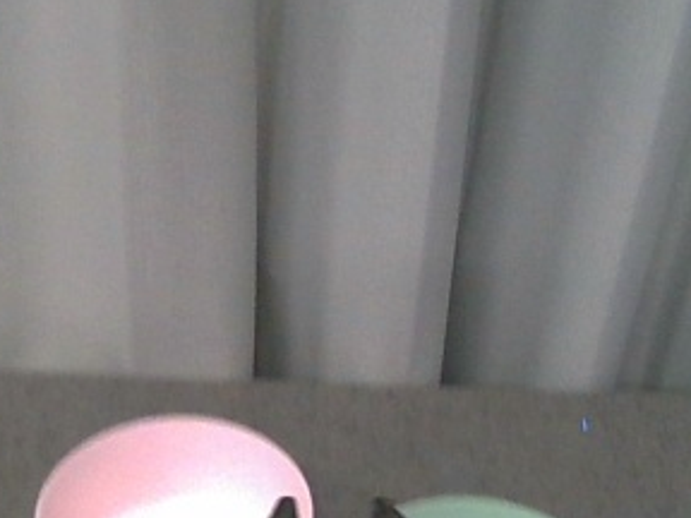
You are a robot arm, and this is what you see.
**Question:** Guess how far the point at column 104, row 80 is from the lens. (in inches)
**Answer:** The camera is 18.5in from the point at column 104, row 80.

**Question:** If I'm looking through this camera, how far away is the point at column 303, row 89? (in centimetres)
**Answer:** 51.1cm from the camera.

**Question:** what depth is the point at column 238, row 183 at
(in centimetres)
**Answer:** Roughly 51.6cm from the viewpoint.

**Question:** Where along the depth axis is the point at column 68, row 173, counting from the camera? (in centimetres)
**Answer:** It's about 50.0cm away.

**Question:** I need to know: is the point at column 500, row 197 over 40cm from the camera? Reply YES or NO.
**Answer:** YES

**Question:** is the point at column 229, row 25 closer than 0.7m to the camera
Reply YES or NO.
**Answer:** YES

